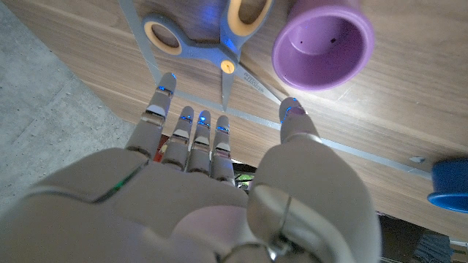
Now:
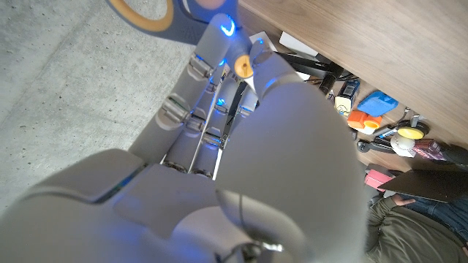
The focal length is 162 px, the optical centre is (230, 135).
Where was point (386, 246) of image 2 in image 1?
out of view
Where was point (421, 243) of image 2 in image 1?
out of view
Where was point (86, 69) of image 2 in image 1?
out of view
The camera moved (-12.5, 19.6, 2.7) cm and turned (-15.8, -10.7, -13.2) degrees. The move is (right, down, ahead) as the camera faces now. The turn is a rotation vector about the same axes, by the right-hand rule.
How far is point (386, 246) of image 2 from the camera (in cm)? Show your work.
Match in image 1: out of view, so can't triangulate
Estimated depth ≈ 120.9 cm
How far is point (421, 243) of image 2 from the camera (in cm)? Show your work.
Match in image 1: out of view, so can't triangulate
Estimated depth ≈ 107.8 cm
